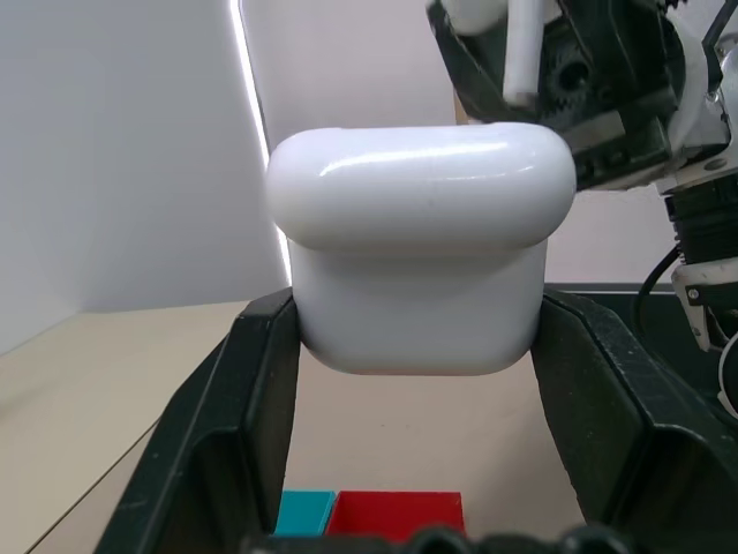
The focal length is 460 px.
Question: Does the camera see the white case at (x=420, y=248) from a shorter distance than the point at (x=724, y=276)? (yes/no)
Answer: yes

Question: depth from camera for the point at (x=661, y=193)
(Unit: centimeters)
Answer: roughly 24.8 centimeters

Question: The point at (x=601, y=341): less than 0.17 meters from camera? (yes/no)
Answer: yes

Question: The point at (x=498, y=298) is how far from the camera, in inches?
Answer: roughly 3.2 inches

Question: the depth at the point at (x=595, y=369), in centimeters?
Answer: roughly 6.7 centimeters

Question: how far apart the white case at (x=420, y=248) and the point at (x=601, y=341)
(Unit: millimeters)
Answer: roughly 32 millimeters

